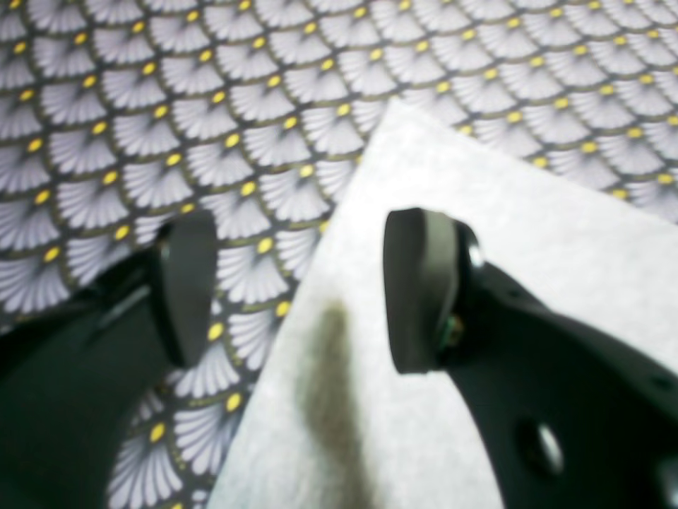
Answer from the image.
- lens-to-surface at (45, 71) distance: 0.179 m
- depth reading for the surface at (106, 147): 0.169 m
- the surface at (220, 107) distance from viewpoint: 0.184 m
- the surface at (106, 147)–the surface at (257, 486) distance: 0.157 m
- the surface at (257, 486) z-depth: 0.132 m
